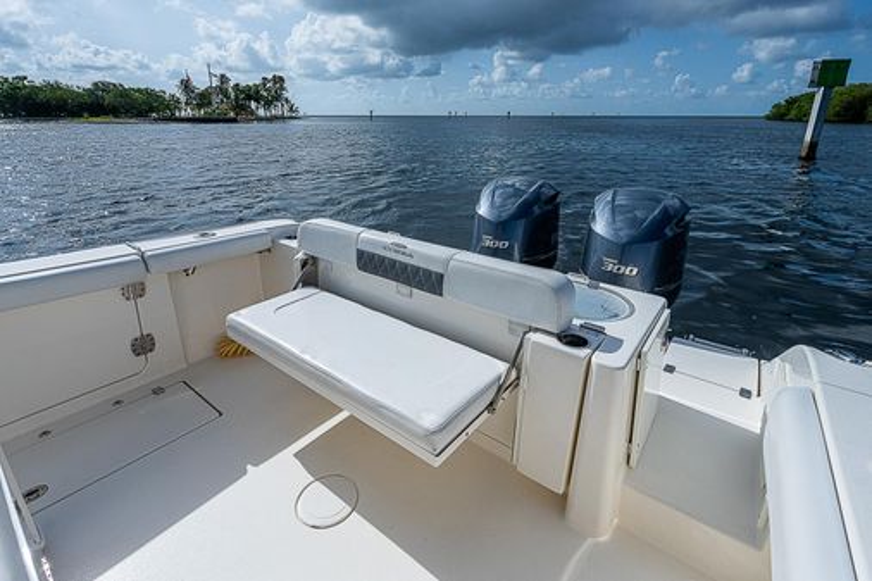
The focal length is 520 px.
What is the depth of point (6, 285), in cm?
204.5
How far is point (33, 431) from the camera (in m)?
2.326
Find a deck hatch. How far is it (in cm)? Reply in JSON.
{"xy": [104, 440], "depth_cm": 229.9}
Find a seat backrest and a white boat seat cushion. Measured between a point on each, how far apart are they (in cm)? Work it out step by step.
Seat backrest: pixel (447, 274), depth ≈ 201.4 cm
White boat seat cushion: pixel (373, 364), depth ≈ 191.5 cm
Difference in the image plane ≈ 43.0 cm
Depth difference = 201.4 - 191.5 = 9.9 cm
Distance = √(difference in the image plane² + depth difference²) = √(43.0² + 9.9²) = 44.1 cm
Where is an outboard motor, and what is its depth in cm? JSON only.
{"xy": [638, 240], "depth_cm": 294.7}
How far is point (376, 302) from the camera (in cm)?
240.0
